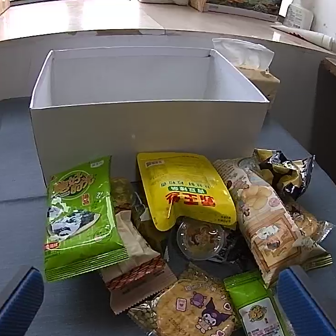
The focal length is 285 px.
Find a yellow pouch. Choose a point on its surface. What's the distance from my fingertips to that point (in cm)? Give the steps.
Where the fingertips would meet: at (162, 260), depth ≈ 13.1 cm
Yellow pouch: at (184, 189), depth ≈ 27.3 cm
Ahead = object depth − fingertip depth = 27.3 − 13.1 = 14.2 cm
Right of the fingertips ≈ 2.0 cm
Down from the fingertips ≈ -3.2 cm
Total distance = √(ahead² + right² + down²) = √(14.2² + 2.0² + (-3.2)²) = 14.7 cm
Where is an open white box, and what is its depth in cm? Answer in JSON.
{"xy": [146, 124], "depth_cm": 31.7}
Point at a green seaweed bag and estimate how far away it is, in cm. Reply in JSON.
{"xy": [79, 221], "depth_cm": 26.0}
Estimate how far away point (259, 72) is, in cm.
52.6
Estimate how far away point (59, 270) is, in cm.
23.3
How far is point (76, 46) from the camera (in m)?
0.495
